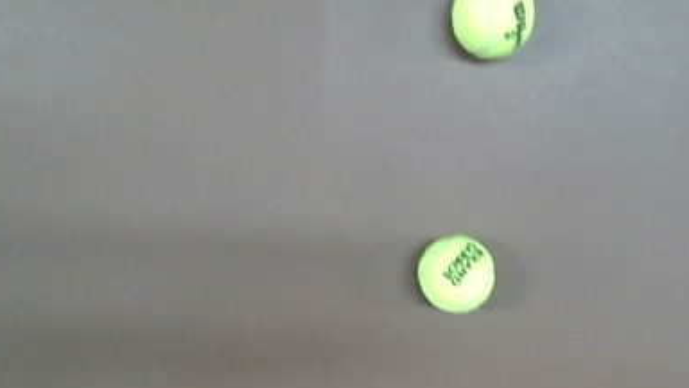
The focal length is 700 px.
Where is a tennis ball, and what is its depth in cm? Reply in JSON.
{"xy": [492, 11], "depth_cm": 54.6}
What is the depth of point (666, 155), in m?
0.629
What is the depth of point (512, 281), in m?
0.659
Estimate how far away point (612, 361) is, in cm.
67.8
